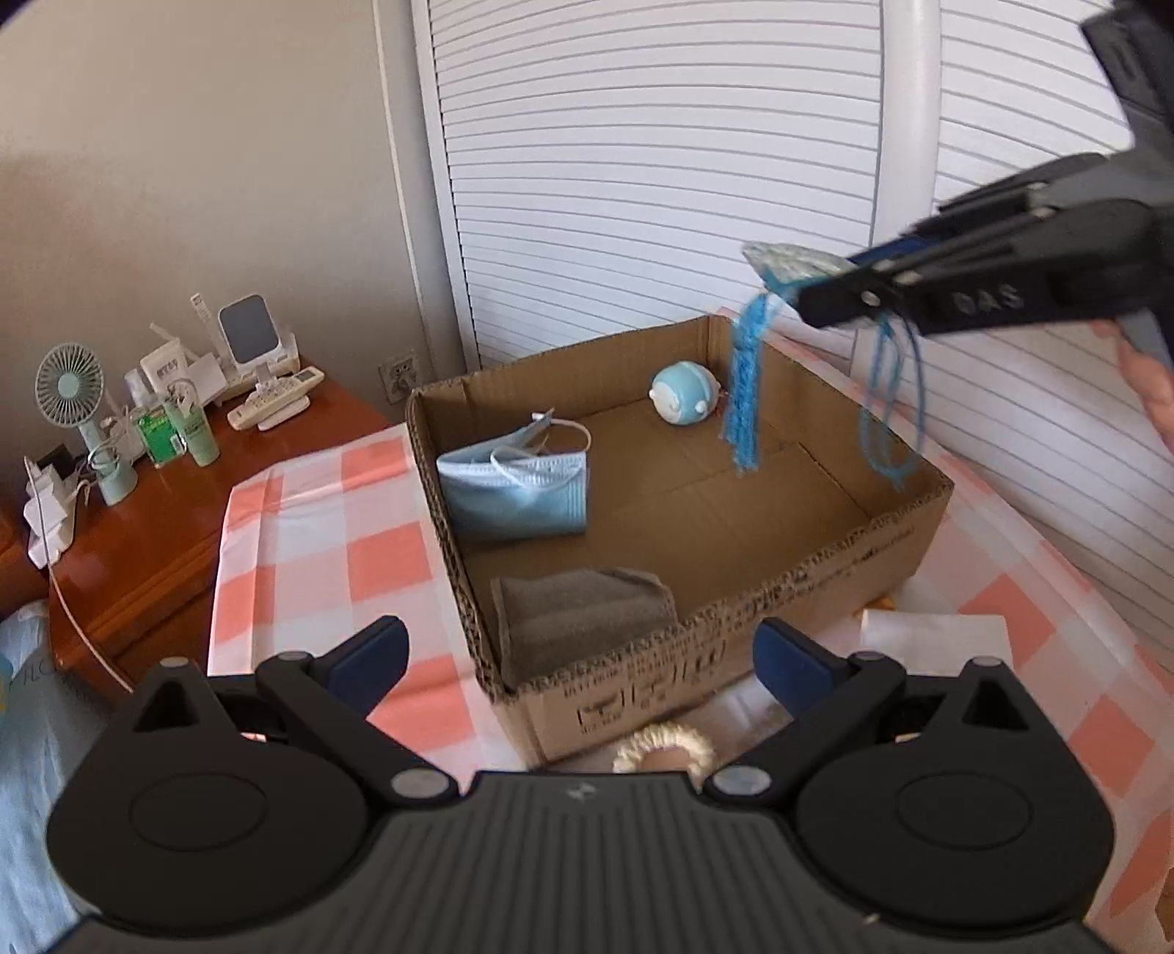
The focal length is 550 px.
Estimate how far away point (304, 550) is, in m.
0.354
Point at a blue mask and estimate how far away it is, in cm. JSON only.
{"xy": [503, 492], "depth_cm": 30.0}
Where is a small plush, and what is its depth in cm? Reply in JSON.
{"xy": [687, 389], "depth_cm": 37.9}
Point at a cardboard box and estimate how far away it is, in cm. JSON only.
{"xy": [805, 538], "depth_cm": 31.1}
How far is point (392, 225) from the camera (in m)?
0.854
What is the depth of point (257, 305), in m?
0.560
